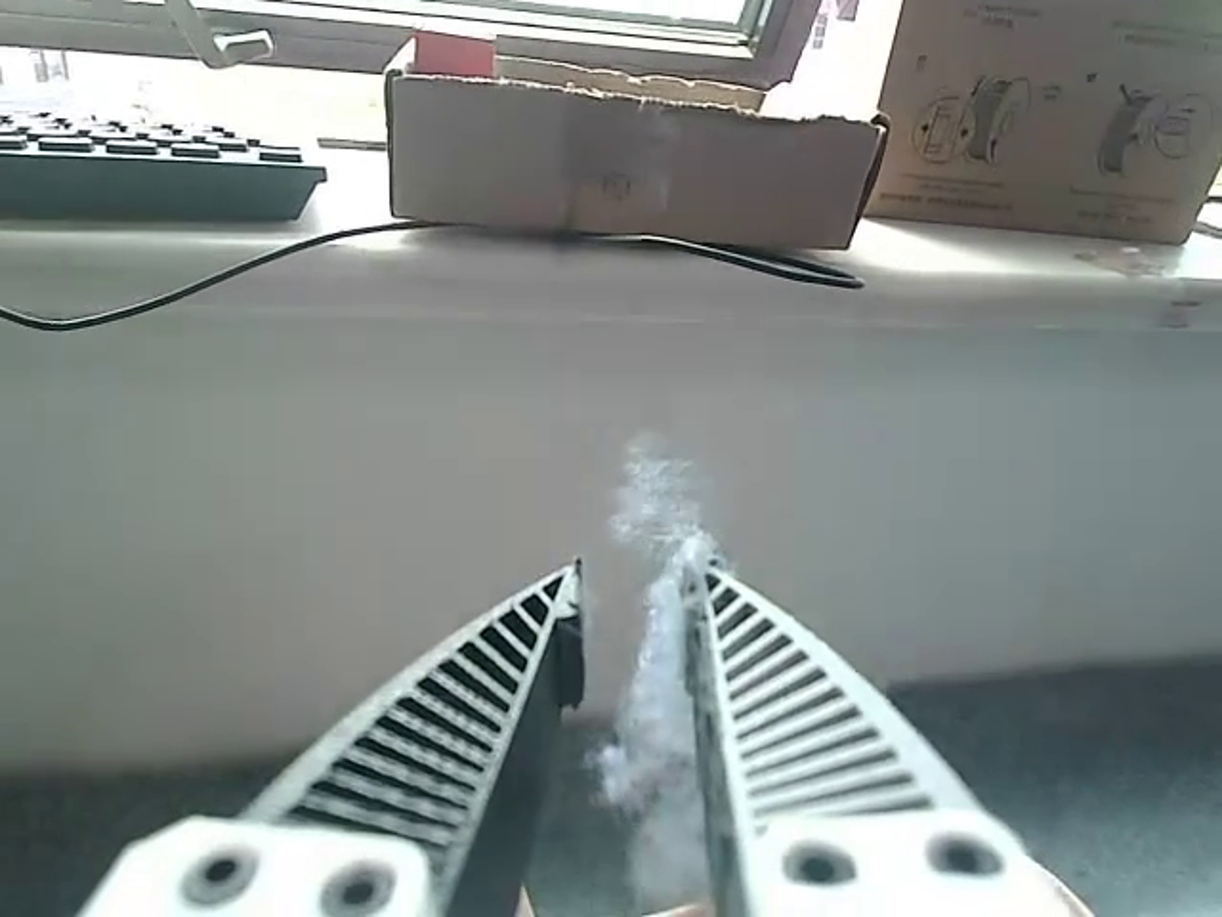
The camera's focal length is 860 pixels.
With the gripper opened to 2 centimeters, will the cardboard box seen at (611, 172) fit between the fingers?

no

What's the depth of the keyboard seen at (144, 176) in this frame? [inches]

11.4 inches

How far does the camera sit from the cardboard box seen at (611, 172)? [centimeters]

31.1 centimeters

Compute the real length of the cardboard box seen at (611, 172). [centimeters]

17.9 centimeters

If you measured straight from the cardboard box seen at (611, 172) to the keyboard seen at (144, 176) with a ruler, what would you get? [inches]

6.2 inches

